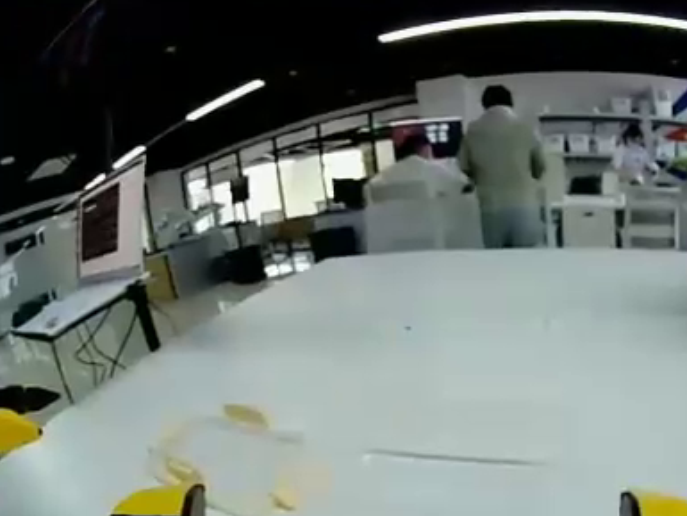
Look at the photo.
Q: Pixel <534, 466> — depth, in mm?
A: 232
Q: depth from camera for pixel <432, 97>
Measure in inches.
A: 221.7
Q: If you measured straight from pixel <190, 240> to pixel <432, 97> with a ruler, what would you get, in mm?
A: 4235
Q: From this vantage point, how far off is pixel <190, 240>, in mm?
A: 5065
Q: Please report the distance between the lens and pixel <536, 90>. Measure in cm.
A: 486.1
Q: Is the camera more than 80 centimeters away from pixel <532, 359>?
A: no
